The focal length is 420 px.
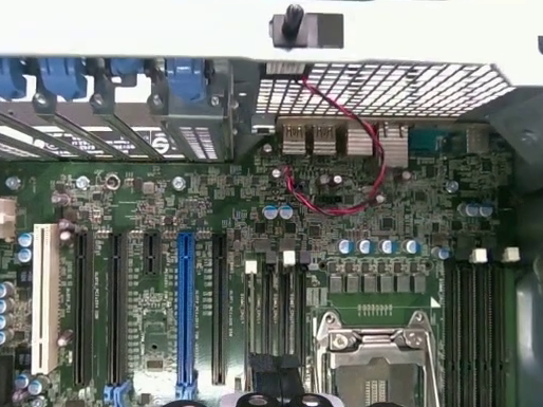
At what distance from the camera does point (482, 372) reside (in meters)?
0.260

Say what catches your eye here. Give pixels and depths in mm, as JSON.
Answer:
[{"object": "socket", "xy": [384, 361], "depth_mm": 255}]

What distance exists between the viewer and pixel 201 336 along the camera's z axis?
250 millimetres

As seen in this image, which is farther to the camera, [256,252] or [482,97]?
[256,252]

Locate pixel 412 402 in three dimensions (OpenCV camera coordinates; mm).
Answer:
(87, 122, 255)

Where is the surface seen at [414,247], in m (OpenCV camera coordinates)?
(0.087, 0.027, 0.256)

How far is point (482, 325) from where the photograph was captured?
261mm

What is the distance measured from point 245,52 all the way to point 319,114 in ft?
0.401

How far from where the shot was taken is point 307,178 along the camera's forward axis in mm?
260

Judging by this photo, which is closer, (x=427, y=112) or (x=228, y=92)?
(x=228, y=92)

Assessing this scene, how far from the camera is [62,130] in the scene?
0.176 metres

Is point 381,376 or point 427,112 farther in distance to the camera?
point 381,376

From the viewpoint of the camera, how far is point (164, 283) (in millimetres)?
250

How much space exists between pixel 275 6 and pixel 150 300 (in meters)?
0.193

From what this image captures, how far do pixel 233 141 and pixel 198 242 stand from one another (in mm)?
65

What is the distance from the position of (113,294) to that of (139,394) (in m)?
0.064

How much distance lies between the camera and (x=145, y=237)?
241 millimetres

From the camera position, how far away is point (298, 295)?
0.834 feet
